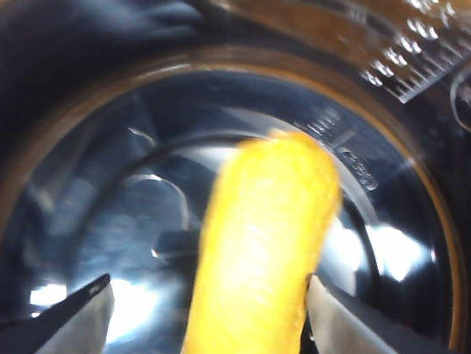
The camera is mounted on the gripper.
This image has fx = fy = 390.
Sideways move to line up with the yellow corn at (x=262, y=289), please.
Answer: 1.6 centimeters to the right
